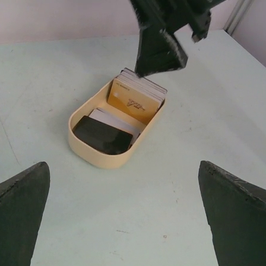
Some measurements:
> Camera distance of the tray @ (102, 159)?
0.358 m.
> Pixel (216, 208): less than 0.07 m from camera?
No.
